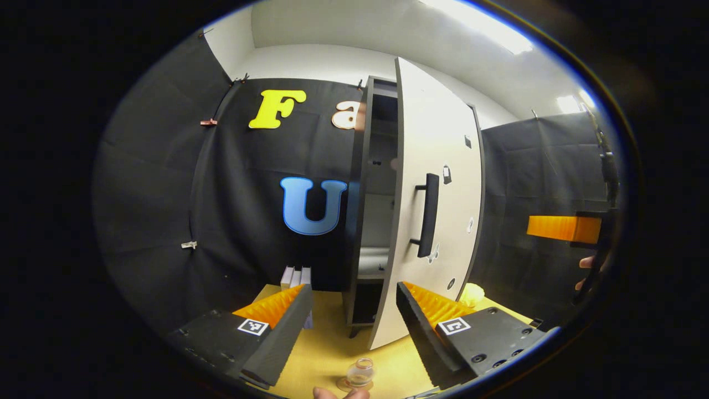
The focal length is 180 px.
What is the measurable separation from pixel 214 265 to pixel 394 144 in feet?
3.913

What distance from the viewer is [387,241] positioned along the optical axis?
734mm

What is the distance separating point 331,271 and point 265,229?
423 millimetres

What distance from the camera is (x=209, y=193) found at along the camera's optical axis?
2.311ft

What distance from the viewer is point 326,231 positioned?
86.3 cm

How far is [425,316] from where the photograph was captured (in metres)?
0.081

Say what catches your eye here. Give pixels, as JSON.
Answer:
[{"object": "yellow table", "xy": [327, 354]}, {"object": "coaster", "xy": [354, 385]}]

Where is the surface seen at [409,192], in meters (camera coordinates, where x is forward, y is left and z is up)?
(0.264, -0.088, 0.017)

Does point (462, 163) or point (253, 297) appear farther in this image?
point (253, 297)

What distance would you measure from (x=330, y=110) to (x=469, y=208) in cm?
89.4

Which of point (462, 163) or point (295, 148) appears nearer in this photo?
point (462, 163)

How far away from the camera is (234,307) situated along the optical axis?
0.737 meters

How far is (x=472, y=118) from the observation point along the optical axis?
41.0cm

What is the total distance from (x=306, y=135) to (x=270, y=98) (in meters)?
0.380

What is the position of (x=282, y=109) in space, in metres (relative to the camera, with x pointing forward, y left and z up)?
(0.807, 0.391, 0.586)

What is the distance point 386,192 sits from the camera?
720mm

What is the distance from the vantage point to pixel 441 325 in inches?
2.46

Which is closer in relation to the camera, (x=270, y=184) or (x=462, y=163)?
(x=462, y=163)
